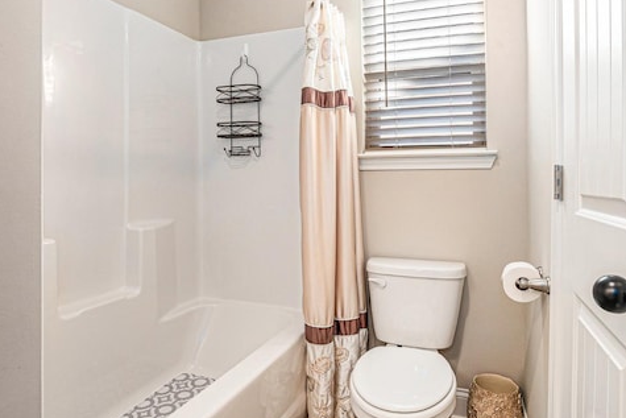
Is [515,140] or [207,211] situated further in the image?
[207,211]

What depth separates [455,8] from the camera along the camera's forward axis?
1852mm

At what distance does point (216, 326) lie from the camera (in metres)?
2.32

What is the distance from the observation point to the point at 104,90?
1835 mm

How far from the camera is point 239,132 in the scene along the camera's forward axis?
2314mm

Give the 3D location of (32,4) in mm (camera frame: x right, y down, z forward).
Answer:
(-501, -367, 712)

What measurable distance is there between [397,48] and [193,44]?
121 cm

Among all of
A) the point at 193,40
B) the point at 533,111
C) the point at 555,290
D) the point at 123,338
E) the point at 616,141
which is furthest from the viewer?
the point at 193,40

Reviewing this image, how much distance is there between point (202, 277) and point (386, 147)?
4.36 feet

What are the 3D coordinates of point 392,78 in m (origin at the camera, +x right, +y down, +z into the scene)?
(0.41, -0.67, 1.99)

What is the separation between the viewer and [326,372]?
182 centimetres

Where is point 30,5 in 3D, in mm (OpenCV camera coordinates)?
(-501, -363, 710)

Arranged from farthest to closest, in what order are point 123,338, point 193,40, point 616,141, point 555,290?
1. point 193,40
2. point 123,338
3. point 555,290
4. point 616,141

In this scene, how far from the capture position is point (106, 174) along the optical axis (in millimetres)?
1856

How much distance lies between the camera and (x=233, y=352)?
2211 mm

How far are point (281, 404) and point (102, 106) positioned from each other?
60.5 inches

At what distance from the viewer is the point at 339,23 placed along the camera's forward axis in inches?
73.7

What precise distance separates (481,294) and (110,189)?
182 centimetres

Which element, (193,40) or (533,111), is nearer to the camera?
(533,111)

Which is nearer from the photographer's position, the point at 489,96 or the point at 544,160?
the point at 544,160

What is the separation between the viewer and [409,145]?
1978mm

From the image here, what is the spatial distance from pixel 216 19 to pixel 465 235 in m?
1.89

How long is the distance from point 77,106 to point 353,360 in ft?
5.48
